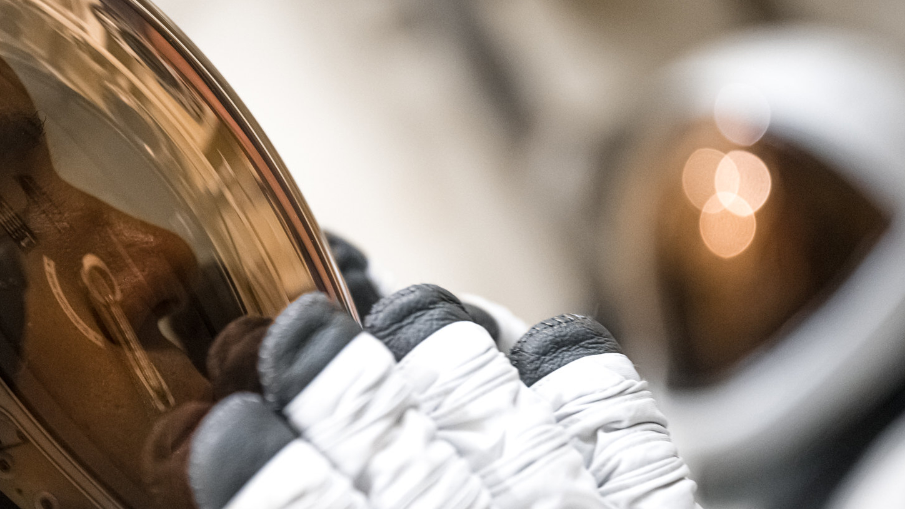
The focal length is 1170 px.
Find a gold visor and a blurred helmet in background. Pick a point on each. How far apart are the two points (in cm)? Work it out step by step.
Gold visor: pixel (26, 248), depth ≈ 40.7 cm
Blurred helmet in background: pixel (789, 234), depth ≈ 76.7 cm
Gap in the image plane ≈ 40.0 cm
Depth gap = 76.7 - 40.7 = 36.0 cm
Straight-line distance = sqrt(gap in the image plane^2 + depth gap^2) = sqrt(40.0^2 + 36.0^2) = 53.8 cm
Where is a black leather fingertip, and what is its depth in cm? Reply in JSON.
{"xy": [234, 448], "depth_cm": 34.6}
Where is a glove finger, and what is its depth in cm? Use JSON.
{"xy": [386, 444], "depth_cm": 36.5}
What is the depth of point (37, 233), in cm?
40.7
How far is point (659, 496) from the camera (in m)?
0.406
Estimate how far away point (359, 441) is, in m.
0.360
